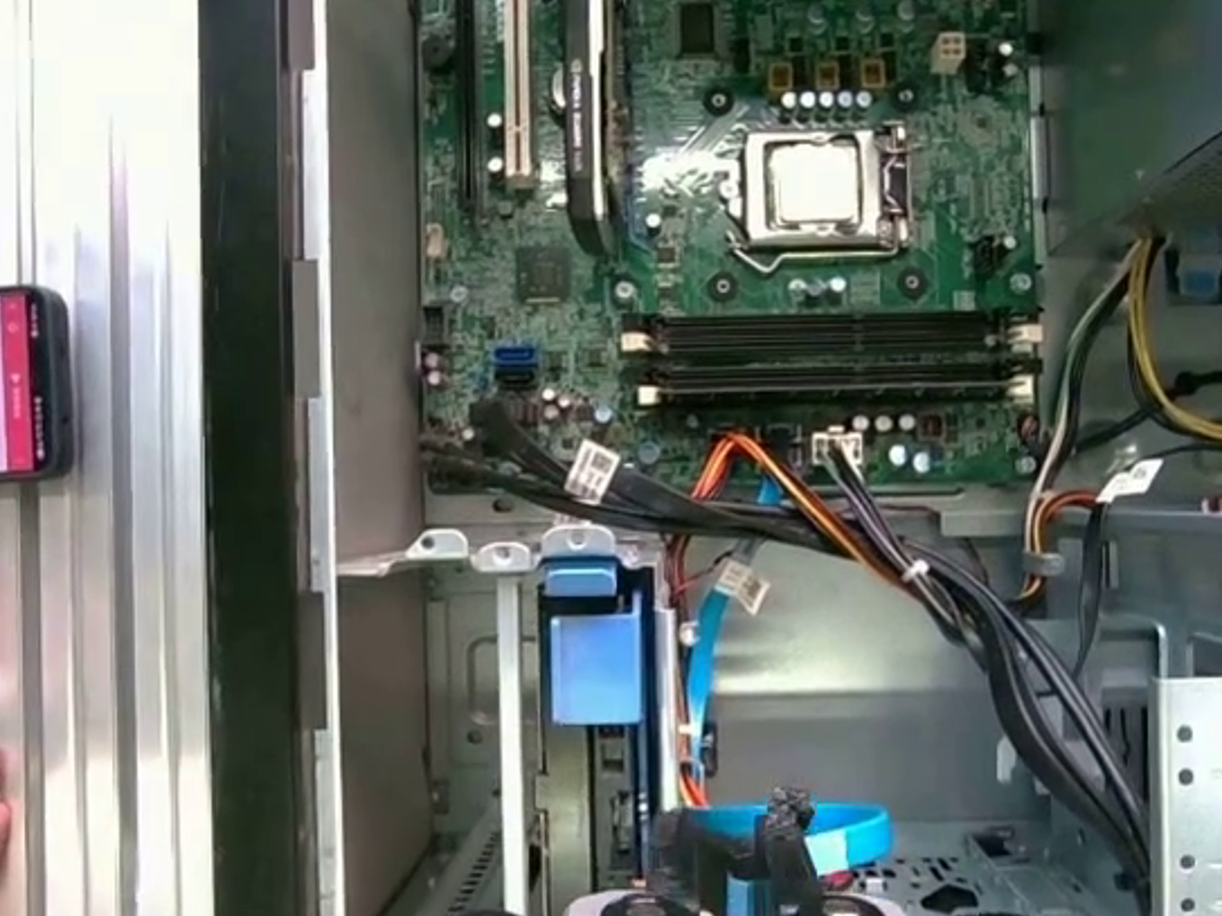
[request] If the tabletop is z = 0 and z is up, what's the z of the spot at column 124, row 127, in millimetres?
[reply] 0
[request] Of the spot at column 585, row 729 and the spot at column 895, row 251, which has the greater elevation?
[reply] spot at column 585, row 729
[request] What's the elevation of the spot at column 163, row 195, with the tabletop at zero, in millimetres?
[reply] 0
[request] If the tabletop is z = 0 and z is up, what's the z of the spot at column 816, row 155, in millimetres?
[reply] 20
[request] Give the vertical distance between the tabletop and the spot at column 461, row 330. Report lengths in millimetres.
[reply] 18
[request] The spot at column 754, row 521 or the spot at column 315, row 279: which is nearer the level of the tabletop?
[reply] spot at column 754, row 521
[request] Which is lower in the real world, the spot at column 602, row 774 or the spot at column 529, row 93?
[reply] spot at column 529, row 93
